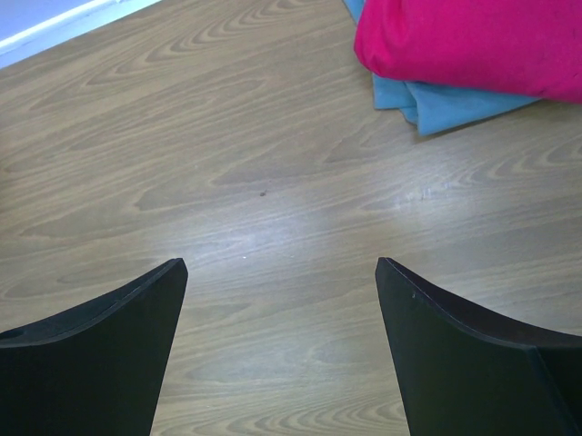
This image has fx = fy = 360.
Decreasing the gripper's distance from the folded crimson-red t-shirt near (473, 41) requires a lateral move to the right.
Horizontal side of the fingertips where the folded grey-blue t-shirt near (446, 100) appears: right
